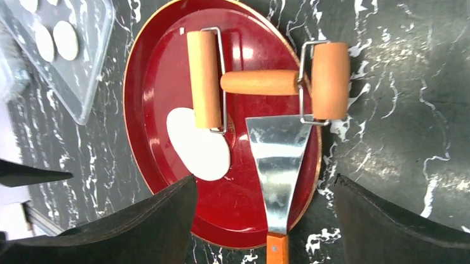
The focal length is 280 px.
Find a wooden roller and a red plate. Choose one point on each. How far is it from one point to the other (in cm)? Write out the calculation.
Wooden roller: pixel (203, 72), depth ≈ 30.1 cm
Red plate: pixel (229, 221), depth ≈ 37.3 cm
Difference in the image plane ≈ 18.4 cm
Depth difference = 37.3 - 30.1 = 7.2 cm
Distance = √(difference in the image plane² + depth difference²) = √(18.4² + 7.2²) = 19.8 cm
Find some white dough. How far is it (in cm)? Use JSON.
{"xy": [201, 148], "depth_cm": 36.0}
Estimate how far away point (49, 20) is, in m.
0.492
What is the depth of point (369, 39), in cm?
23.4
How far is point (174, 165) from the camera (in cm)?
40.5
